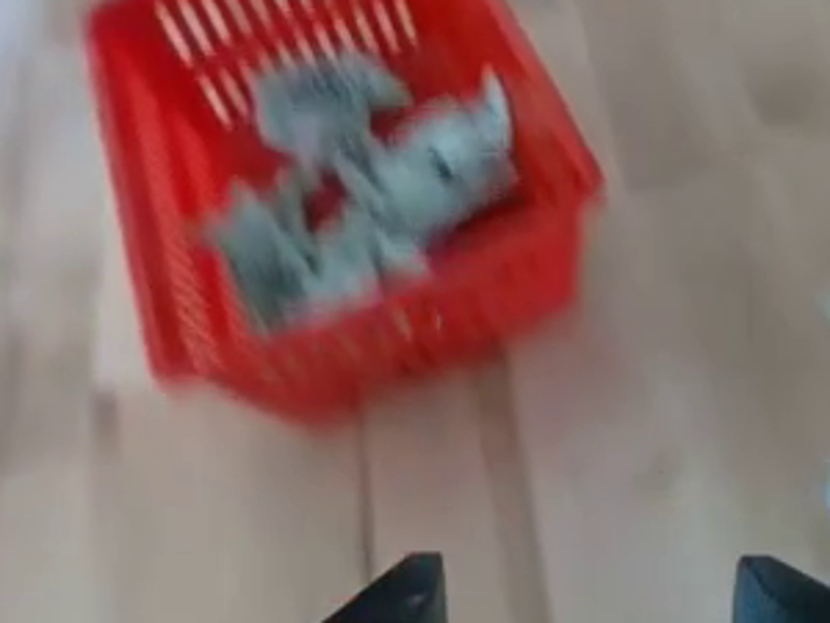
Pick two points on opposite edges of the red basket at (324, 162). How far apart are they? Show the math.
True size ≈ 11.2 cm
Edges: (126, 242), (545, 75)
Size in pixels = sqrt((545 - 126)^2 + (242 - 75)^2) = 451 px
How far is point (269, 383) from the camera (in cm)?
22.2
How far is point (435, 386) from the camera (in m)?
0.25
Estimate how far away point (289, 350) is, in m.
0.21
